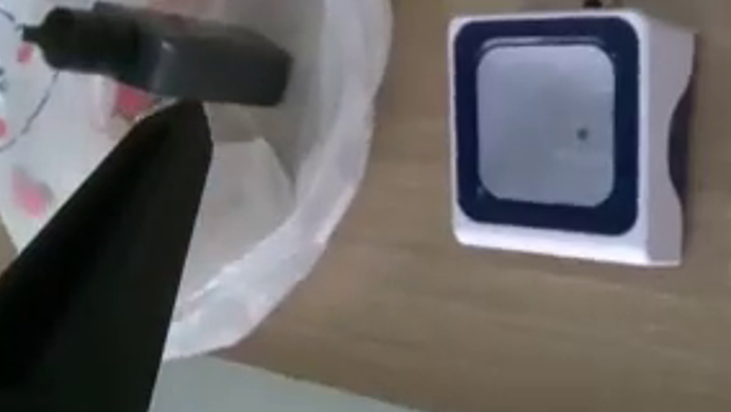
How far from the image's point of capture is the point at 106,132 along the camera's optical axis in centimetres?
52.7

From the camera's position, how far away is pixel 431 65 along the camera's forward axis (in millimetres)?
450

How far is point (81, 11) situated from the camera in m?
0.43

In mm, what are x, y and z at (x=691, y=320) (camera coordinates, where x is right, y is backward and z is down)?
(149, -370, 53)

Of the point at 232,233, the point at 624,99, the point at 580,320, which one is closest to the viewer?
the point at 624,99

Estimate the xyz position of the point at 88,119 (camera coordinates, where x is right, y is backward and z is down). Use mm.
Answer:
(-159, -509, -51)

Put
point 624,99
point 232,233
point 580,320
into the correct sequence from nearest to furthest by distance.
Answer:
point 624,99, point 580,320, point 232,233

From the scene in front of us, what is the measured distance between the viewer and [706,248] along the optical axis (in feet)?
1.20

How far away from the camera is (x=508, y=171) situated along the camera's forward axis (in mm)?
359

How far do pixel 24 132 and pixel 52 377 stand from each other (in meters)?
0.43

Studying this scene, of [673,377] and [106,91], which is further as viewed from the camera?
[106,91]

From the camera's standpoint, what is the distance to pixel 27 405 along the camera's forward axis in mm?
79

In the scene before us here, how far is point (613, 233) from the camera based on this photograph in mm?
334

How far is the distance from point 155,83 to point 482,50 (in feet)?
0.59

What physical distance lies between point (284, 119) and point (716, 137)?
0.25 m

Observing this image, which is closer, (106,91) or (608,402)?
(608,402)

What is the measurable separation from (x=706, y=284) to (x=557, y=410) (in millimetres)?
100

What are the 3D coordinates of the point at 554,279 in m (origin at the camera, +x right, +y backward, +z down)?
(0.094, -0.410, 0.036)

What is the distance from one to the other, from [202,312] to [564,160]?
0.720 ft

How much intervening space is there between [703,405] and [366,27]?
242 millimetres

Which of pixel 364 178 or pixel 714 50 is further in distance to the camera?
pixel 364 178

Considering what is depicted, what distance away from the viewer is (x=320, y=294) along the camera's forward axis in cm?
50.0

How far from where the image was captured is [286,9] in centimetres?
50.4
